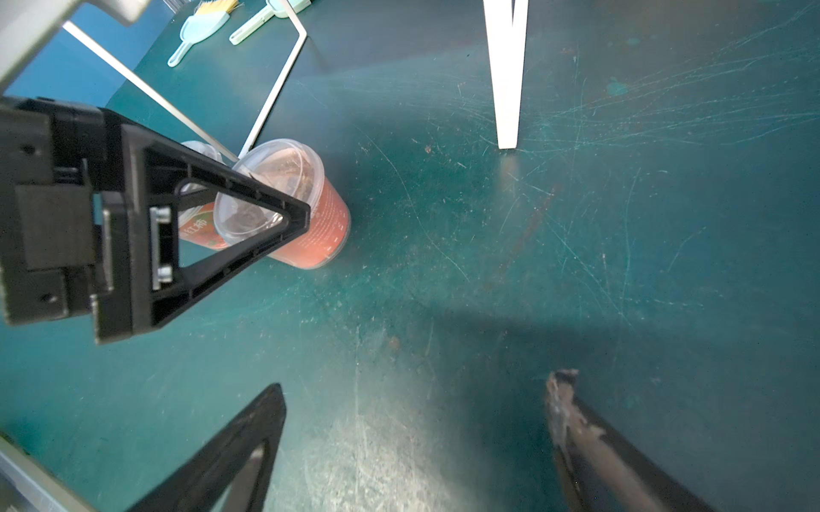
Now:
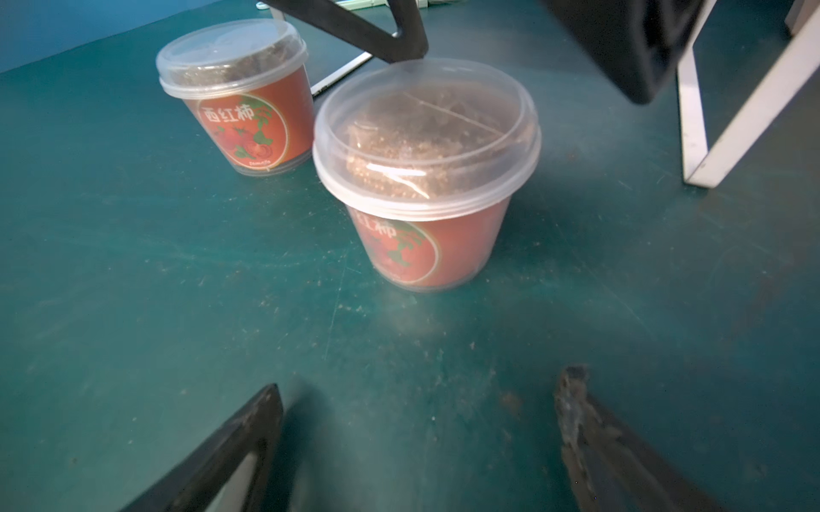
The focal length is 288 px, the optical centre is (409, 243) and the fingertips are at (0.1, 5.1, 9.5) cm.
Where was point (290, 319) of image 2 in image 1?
[279, 338]
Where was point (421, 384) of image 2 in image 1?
[349, 349]
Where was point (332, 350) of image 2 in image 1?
[303, 347]
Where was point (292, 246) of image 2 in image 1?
[266, 293]
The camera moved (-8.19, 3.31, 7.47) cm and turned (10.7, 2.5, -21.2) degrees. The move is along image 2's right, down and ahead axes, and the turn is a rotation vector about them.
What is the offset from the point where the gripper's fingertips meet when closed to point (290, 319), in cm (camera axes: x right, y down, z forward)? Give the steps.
In image 1: (279, 338)
Lens distortion: small
With the camera's turn undone = (279, 338) rotated by (-10.7, -2.5, 21.2) degrees = (216, 341)
Disparity in x = 216 - 290 = -74 px
Pixels from centre = 216 - 409 = -193 px
Depth = (focal length × move right - pixels from centre × move ahead) / disparity = (288 × (-8.19) - (-193) × 7.47) / (-74) = (-2358.72 - (-1441.71)) / (-74) = -917.01 / (-74) = 12.4 cm
Right of the camera ≈ -5.1 cm
Down from the camera ≈ 3.1 cm
From the fingertips = (right, down, depth) - fingertips = (-5.1, 3.1, 12.4) - (0.1, 5.1, 9.5) = (-5.2, -2.0, 2.9) cm
Between the fingers? no
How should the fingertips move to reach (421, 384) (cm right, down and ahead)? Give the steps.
In image 1: (349, 349)
Lens distortion: small
With the camera's turn undone = (349, 349) rotated by (-10.7, -2.5, 21.2) degrees = (282, 380)
Disparity in x = 282 - 421 = -139 px
Pixels from centre = 282 - 409 = -127 px
Depth = (focal length × move right - pixels from centre × move ahead) / disparity = (288 × (-8.19) - (-127) × 7.47) / (-139) = (-2358.72 - (-948.69)) / (-139) = -1410.03 / (-139) = 10.1 cm
Right of the camera ≈ 0.4 cm
Down from the camera ≈ 4.6 cm
From the fingertips = (right, down, depth) - fingertips = (0.4, 4.6, 10.1) - (0.1, 5.1, 9.5) = (0.3, -0.5, 0.6) cm
Between the fingers? maybe
